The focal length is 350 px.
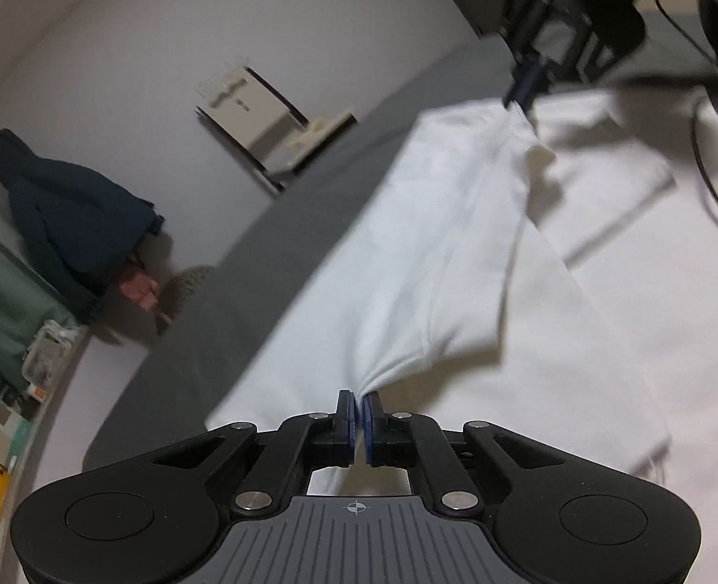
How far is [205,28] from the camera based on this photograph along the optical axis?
1.33 m

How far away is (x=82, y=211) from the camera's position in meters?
1.03

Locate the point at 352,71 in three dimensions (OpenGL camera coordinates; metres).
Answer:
(-0.033, 1.247, -1.723)

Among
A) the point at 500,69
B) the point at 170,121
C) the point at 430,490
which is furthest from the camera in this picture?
the point at 170,121

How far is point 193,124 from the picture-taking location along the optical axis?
147.0 cm

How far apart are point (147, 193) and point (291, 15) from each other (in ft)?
4.07

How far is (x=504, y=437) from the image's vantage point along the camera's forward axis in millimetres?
80

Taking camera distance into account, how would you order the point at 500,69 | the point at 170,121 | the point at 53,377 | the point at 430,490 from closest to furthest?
the point at 430,490 < the point at 500,69 < the point at 53,377 < the point at 170,121

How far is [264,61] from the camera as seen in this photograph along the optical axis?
1522mm

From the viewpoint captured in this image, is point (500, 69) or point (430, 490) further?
point (500, 69)

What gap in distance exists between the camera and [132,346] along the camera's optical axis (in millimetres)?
1370

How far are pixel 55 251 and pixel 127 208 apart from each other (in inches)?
14.03

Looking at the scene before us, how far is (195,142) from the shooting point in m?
1.50

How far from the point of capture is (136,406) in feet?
1.87

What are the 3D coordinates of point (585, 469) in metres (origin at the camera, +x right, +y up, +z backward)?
(0.051, -0.038, -0.059)

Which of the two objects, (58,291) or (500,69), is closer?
(500,69)

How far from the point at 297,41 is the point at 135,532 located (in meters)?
2.09

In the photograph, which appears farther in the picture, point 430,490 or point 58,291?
point 58,291

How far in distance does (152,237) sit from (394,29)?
183.4 cm

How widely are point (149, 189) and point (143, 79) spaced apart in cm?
58.8

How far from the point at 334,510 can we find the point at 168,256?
181.1 centimetres

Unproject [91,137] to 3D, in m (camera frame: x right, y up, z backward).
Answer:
(-1.277, 0.776, -1.225)

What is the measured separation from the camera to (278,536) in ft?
0.16
